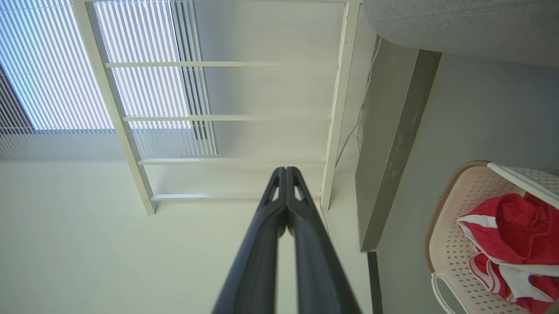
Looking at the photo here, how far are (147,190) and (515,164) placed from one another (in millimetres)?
1257

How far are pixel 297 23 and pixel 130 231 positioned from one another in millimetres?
1227

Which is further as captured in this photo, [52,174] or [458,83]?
[52,174]

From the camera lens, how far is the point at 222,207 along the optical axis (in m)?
1.08

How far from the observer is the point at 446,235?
0.47m

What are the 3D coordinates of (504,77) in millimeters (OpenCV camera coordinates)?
(474, -166, 428)

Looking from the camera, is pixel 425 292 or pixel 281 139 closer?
pixel 425 292

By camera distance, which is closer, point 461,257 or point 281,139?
point 461,257

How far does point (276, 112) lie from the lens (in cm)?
108.1

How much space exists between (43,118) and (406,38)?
1.59m

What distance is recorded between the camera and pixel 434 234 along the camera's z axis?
46.7cm

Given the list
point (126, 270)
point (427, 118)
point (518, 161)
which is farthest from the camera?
point (126, 270)

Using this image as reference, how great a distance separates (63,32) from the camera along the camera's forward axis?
847 millimetres

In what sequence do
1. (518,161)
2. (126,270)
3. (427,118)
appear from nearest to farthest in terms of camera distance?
(518,161), (427,118), (126,270)

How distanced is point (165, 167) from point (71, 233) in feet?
1.83

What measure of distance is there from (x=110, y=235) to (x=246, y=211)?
0.67 m

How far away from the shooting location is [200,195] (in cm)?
105.9

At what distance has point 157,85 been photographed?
80.9cm

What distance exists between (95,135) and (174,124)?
1.659 ft

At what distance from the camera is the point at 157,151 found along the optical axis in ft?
3.42

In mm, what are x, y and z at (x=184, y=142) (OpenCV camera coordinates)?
(-453, -65, 1026)

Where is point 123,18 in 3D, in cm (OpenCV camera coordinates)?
(-53.3, -46.9, 70.4)

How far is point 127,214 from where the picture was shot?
1054mm
